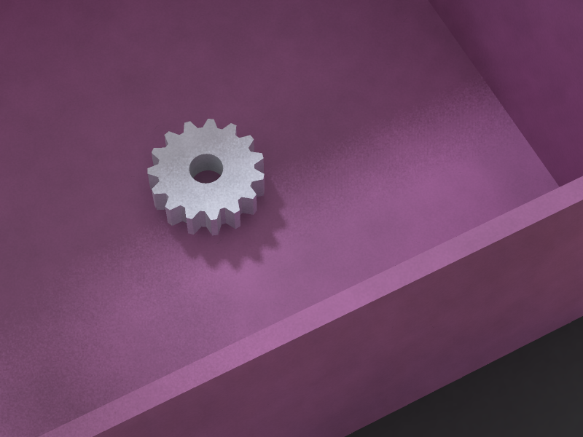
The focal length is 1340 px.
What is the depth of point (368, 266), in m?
0.532
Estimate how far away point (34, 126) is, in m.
0.561
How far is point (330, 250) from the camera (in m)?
0.535
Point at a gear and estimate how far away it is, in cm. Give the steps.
Pixel: (216, 194)
Endpoints: (148, 176), (264, 176)
Apparent size = 264 - 148 = 116 px
Physical size ≈ 4.7 cm
Depth = focal length · physical size / apparent size = 1340 · 4.7 / 116 = 54.3 cm
